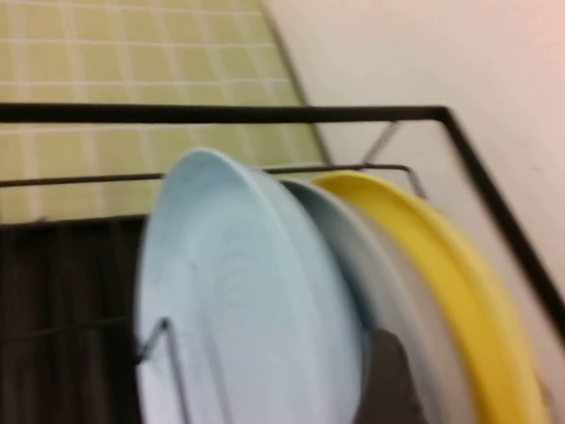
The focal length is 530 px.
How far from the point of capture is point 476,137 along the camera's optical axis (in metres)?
0.40

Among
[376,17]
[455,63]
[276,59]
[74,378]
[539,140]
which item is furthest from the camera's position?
[276,59]

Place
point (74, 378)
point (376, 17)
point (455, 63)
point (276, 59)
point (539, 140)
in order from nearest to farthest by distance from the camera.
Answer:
point (74, 378), point (539, 140), point (455, 63), point (376, 17), point (276, 59)

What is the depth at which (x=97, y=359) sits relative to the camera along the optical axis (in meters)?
0.30

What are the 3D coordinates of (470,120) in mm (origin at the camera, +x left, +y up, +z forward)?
(-143, 78, 406)

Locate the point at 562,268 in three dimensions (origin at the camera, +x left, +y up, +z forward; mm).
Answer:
(-184, -29, 353)

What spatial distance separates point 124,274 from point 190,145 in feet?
0.49

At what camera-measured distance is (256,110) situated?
30.2 centimetres

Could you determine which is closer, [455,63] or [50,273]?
[50,273]

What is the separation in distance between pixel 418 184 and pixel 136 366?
10.88 inches

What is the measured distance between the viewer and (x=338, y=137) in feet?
1.69

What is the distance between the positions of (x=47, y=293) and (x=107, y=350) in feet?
0.16

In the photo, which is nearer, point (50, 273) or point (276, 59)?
point (50, 273)

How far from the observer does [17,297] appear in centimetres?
31.0

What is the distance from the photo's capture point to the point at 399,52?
1.522 feet

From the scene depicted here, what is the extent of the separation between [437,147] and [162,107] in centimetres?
24.8

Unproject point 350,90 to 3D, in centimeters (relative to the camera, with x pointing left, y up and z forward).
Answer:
(-6.9, 13.1, 52.7)

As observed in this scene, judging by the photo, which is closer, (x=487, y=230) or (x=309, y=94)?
(x=487, y=230)

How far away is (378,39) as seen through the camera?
48.6 centimetres

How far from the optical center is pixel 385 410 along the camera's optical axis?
84 mm

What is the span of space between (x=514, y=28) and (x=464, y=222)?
142mm

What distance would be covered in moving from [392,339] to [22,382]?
0.25 meters

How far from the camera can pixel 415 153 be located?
462 mm
